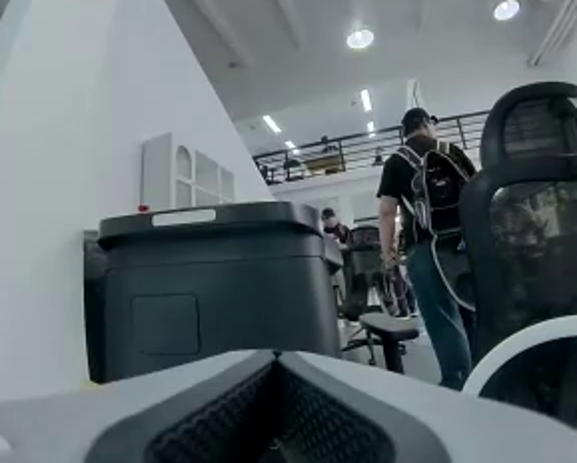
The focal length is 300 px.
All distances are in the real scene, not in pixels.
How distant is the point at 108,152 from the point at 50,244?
1.383 metres

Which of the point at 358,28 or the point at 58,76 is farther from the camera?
the point at 358,28

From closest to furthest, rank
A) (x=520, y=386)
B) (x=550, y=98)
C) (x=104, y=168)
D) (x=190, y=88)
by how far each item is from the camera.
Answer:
(x=550, y=98), (x=520, y=386), (x=104, y=168), (x=190, y=88)

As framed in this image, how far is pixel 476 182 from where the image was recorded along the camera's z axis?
1.433 feet

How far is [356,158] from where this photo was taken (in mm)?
5683

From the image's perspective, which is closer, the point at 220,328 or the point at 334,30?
the point at 220,328

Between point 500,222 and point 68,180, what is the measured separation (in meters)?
0.812

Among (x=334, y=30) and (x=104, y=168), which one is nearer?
(x=104, y=168)

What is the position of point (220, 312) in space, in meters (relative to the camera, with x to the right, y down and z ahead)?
(-0.132, 0.159, 0.573)

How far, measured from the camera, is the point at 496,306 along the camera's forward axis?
1.431 ft

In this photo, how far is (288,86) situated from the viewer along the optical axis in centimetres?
550.3

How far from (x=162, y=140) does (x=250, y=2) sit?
3958 mm

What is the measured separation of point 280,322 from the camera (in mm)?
575

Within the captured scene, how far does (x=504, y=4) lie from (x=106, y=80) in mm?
5727

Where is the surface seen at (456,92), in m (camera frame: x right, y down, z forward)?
(3.145, -2.535, 4.832)

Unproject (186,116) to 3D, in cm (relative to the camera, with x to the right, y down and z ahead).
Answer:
(-89.6, -100.0, 243.9)

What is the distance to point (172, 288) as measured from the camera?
1.913 ft

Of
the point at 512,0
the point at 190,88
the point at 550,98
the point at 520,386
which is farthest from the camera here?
the point at 512,0

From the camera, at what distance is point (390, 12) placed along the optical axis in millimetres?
4255

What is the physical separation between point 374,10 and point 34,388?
19.347 ft

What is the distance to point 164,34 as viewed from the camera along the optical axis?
2227mm

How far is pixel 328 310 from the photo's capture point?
63.1 centimetres

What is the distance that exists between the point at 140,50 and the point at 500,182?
2492 millimetres
